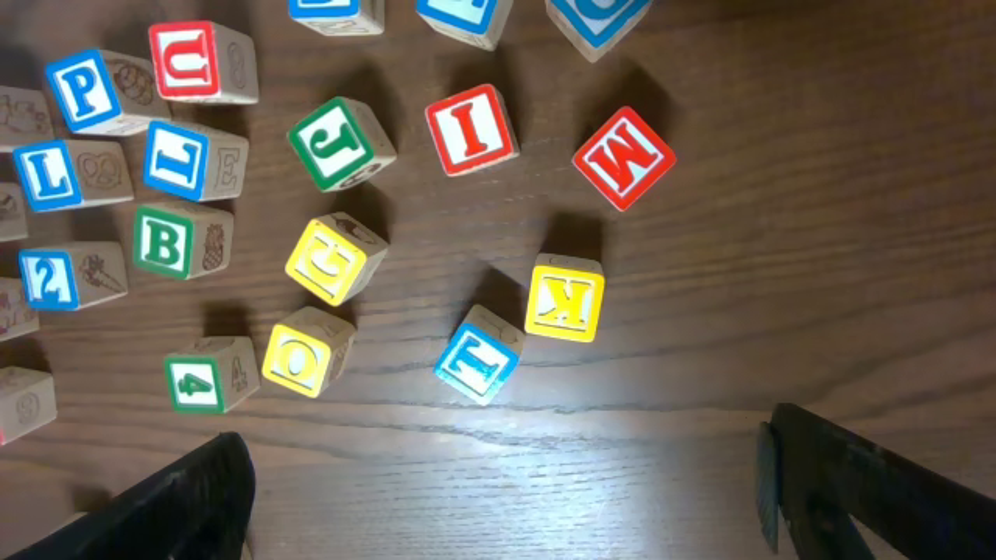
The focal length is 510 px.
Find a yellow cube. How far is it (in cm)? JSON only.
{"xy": [340, 251], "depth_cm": 22.3}
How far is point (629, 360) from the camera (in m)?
0.246
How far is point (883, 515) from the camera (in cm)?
6.6
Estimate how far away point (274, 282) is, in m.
0.264
